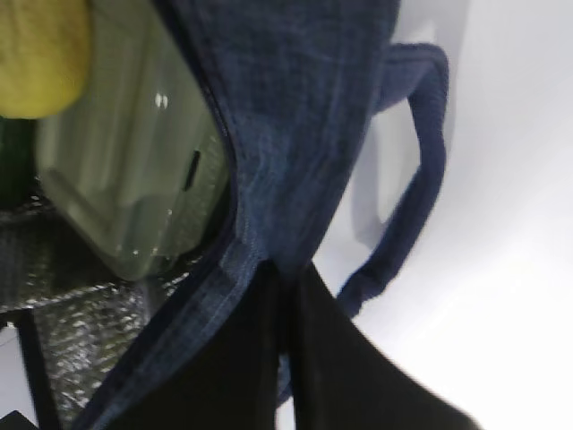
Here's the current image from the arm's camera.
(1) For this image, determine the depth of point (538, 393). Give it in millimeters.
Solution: about 223 millimeters
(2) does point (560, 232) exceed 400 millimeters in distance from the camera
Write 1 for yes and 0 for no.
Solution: 0
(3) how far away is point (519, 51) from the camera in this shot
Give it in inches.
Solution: about 7.3 inches
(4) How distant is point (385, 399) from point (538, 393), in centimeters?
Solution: about 20.8 centimeters
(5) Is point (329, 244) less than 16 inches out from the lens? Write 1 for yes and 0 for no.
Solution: 1
